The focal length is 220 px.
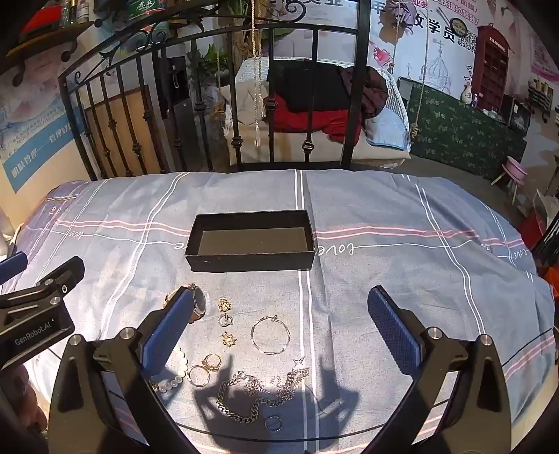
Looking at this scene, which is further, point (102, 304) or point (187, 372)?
point (102, 304)

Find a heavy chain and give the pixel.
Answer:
(239,417)

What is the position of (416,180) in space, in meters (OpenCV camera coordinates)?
(0.371, -0.124, 0.485)

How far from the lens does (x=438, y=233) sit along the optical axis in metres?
0.373

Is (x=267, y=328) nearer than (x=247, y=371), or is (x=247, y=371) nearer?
(x=247, y=371)

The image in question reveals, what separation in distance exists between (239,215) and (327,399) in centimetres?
31.7

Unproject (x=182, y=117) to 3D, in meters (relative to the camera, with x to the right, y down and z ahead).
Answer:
(-0.597, -0.669, 1.113)

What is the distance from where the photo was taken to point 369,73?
1.079m

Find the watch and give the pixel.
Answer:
(197, 302)

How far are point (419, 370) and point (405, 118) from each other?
1465 mm

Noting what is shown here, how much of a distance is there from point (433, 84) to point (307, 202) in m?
2.415

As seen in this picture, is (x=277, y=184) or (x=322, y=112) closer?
(x=277, y=184)

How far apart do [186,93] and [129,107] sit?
2.198 ft

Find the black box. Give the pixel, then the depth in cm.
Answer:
[250,258], 31.3 cm

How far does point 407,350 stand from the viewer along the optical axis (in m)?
0.061

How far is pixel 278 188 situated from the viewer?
1.569 ft

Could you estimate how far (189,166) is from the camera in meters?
1.327

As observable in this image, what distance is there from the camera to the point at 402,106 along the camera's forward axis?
3.567 feet

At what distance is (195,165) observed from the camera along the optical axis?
142.6 cm

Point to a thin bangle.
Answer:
[270, 335]

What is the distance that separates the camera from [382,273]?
31.0 centimetres
